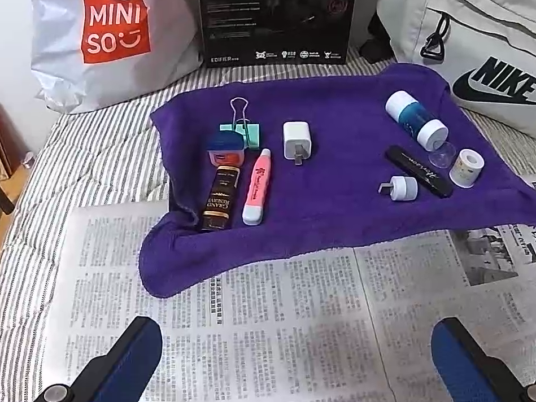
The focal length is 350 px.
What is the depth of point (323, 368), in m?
0.232
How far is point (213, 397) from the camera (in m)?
0.215
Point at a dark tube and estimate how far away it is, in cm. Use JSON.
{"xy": [221, 199], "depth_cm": 30.4}
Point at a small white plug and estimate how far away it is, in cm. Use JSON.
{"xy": [401, 187], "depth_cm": 30.7}
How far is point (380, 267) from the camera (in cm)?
28.7
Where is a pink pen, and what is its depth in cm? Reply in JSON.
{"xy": [257, 187], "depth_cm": 31.1}
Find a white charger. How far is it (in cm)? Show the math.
Position in the image: (297, 141)
Edge pixels: (297, 121), (297, 165)
Apparent size = 165 - 121 = 44 px
True size ≈ 4.5 cm
Depth = focal length · true size / apparent size = 350 · 4.5 / 44 = 35.8 cm
